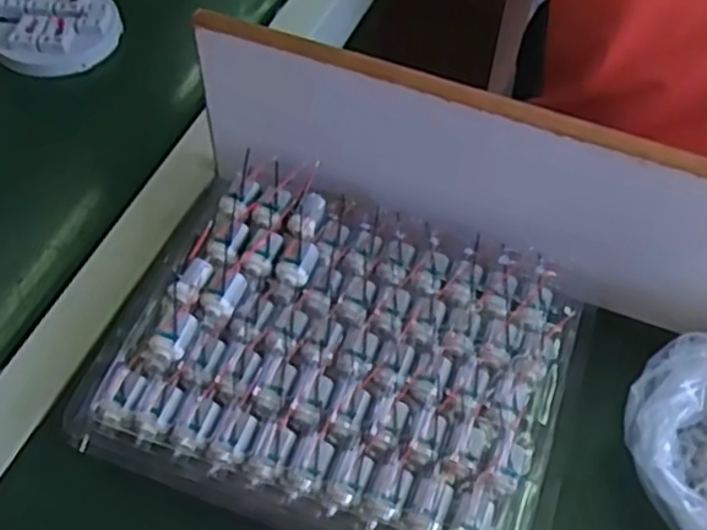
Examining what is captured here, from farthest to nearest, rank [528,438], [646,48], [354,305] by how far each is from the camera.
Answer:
[646,48], [354,305], [528,438]

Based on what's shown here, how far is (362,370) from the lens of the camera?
0.432 metres

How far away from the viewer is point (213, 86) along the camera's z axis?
0.495 meters

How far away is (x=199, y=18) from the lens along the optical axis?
45.0cm

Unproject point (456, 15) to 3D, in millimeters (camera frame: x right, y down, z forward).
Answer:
(194, -469, 1435)

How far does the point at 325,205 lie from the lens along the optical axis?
1.575 feet

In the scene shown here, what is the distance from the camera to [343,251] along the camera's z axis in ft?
1.582

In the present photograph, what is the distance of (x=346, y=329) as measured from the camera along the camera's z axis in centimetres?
44.7

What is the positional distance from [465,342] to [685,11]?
1.171 ft

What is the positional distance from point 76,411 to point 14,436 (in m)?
0.036

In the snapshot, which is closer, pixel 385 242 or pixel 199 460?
pixel 199 460

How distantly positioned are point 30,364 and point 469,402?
265 millimetres

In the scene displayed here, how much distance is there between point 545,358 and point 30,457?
0.986 ft

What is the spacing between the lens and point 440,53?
4.829 feet

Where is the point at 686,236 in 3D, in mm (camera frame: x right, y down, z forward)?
(212, -18, 479)

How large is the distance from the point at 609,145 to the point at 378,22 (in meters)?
1.089

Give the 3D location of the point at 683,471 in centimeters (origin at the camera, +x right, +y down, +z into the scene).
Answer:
(18.0, 11.3, 40.8)

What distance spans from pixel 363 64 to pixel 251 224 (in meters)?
0.121

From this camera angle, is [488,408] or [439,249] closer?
[488,408]

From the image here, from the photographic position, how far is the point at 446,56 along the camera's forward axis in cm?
147.7

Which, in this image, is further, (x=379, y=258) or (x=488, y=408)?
(x=379, y=258)

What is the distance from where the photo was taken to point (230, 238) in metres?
0.465

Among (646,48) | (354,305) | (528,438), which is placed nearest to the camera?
(528,438)
